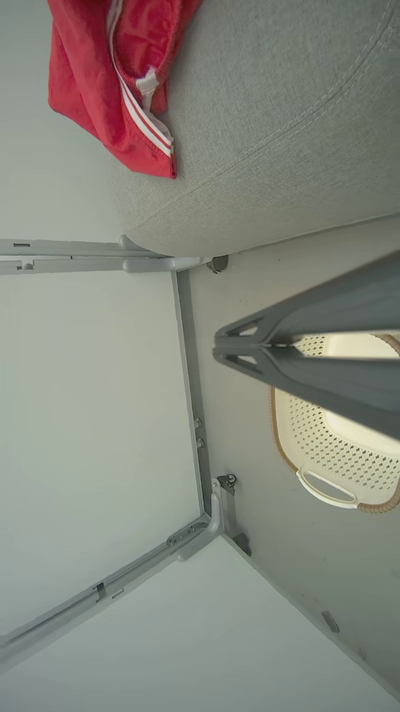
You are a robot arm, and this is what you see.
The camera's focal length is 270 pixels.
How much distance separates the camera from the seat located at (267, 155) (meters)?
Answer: 0.248 m.
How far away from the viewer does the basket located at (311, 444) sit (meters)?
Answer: 0.563 m.
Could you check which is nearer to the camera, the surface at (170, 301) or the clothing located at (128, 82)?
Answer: The clothing located at (128, 82).
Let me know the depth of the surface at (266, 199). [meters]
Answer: 0.299 m.
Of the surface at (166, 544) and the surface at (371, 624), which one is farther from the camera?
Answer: The surface at (166, 544).
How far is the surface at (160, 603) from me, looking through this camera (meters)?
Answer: 0.743 m.
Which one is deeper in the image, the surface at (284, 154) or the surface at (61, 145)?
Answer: The surface at (61, 145).
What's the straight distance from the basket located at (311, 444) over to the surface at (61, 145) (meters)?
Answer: 0.922 m.
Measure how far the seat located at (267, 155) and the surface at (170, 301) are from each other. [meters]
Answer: 0.666 m.
